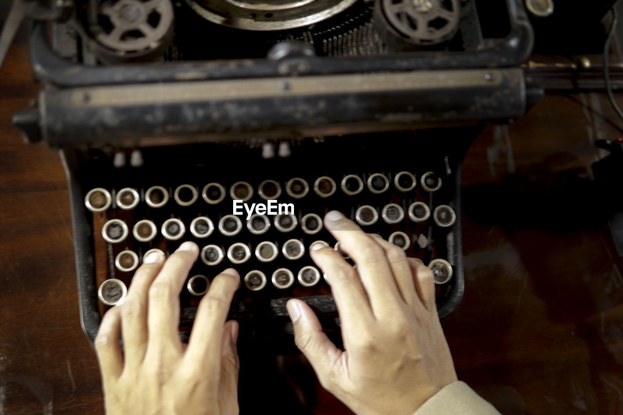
In real life, the typewriter keyboard is about 9.8 inches long.
From the lens, the typewriter keyboard is about 17.2 inches away.
The typewriter space bar at 275,305 sits 16.8 inches from the camera.
